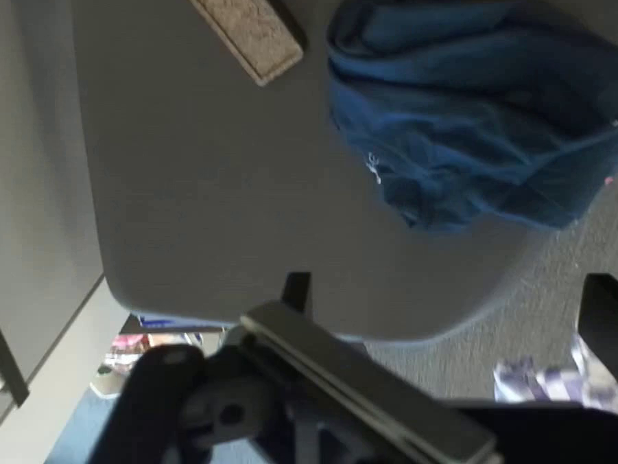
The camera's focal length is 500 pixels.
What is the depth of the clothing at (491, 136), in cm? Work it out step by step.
Physical size ≈ 19.6 cm
Endpoints: (459, 229), (537, 6)
Size in pixels = sqrt((537 - 459)^2 + (229 - 6)^2) = 236 px
Depth = focal length * physical size / size in pixels = 500 * 19.6 / 236 = 41.5 cm
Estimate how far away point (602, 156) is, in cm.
41.1
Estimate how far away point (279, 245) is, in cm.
54.1
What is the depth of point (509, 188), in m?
0.44
